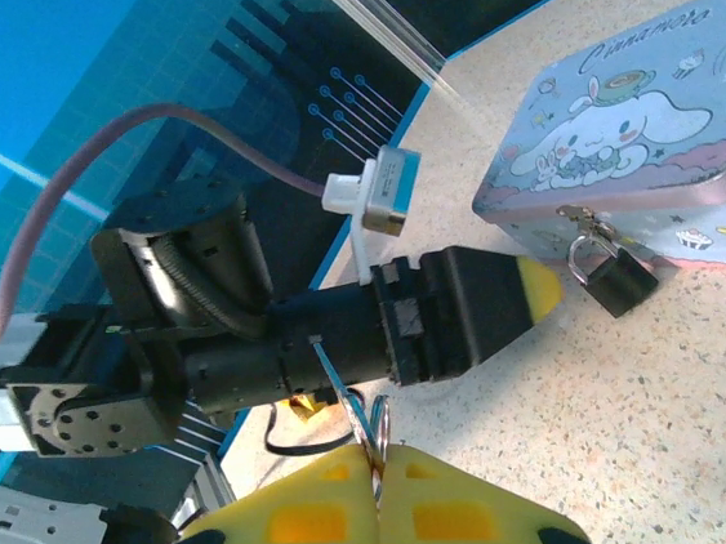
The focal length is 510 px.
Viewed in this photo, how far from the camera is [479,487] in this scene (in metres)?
0.07

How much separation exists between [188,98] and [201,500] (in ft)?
1.83

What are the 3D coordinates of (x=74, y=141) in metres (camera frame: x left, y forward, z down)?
(0.377, 0.666, -0.171)

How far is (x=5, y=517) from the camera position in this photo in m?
0.37

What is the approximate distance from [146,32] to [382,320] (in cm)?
65.3

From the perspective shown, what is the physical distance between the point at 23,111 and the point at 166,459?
1.638ft

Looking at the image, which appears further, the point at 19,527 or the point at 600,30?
the point at 600,30

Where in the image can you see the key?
(343,395)

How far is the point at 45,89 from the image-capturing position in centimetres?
65.2

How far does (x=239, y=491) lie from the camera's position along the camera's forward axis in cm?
58.6

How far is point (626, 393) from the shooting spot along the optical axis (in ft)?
0.87

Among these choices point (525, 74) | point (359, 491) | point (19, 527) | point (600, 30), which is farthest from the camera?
point (525, 74)

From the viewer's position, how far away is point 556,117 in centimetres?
32.2

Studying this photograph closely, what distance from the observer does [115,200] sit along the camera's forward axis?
0.69m

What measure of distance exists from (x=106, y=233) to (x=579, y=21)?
523 mm

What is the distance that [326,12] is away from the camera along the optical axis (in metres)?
0.81

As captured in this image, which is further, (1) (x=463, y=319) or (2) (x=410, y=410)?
(2) (x=410, y=410)

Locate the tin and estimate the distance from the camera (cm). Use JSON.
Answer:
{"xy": [641, 128], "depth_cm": 25.4}

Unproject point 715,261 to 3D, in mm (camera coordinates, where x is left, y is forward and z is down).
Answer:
(-183, 257, -6)
